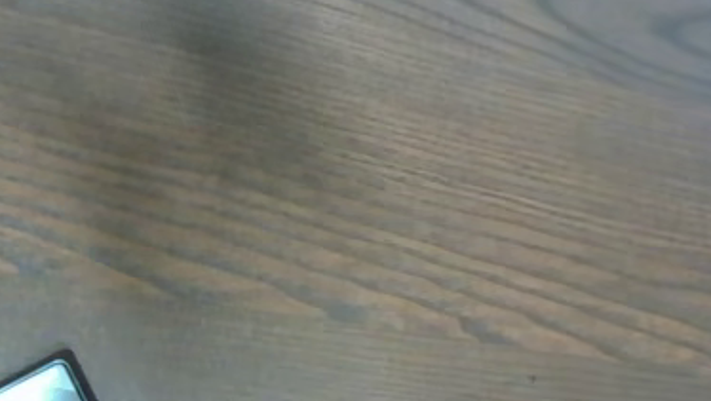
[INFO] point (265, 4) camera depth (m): 0.374
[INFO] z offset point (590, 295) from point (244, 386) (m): 0.094
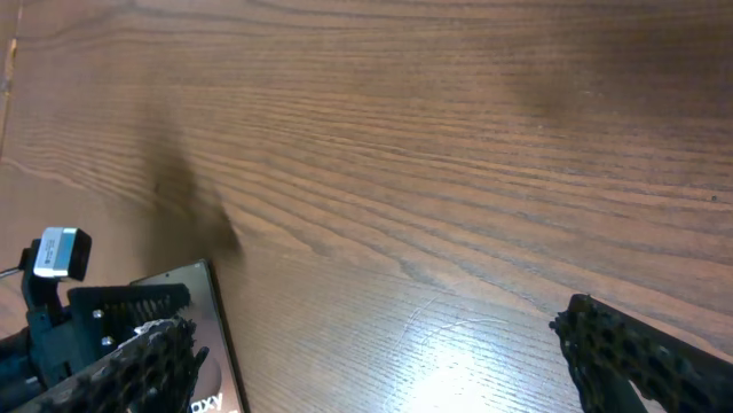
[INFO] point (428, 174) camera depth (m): 0.272
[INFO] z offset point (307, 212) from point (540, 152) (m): 0.084
